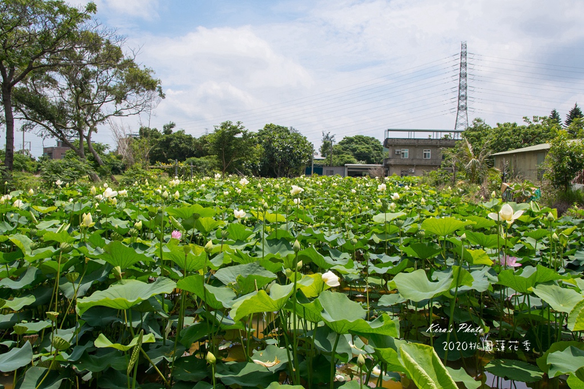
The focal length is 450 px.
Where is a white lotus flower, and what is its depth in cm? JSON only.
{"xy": [506, 215], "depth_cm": 266.7}
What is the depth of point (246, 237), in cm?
303.6
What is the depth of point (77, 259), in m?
2.675
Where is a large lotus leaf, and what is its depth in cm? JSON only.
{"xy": [126, 294], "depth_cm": 229.2}
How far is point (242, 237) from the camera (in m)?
3.032
